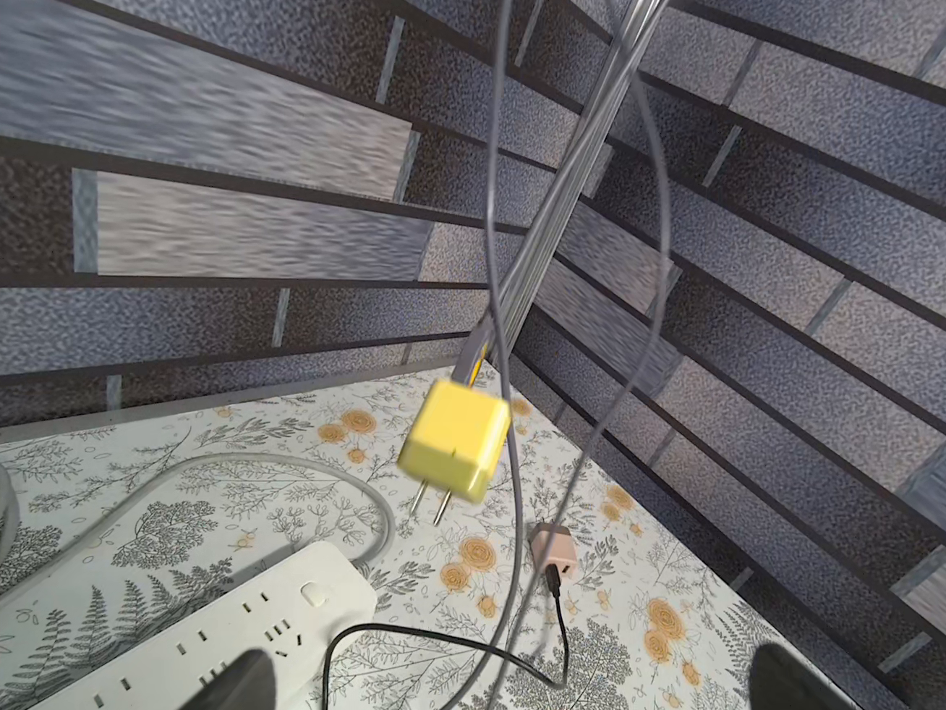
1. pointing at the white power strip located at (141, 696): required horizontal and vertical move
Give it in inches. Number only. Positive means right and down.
[-8.1, +7.0]
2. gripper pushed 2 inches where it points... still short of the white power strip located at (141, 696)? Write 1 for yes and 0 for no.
1
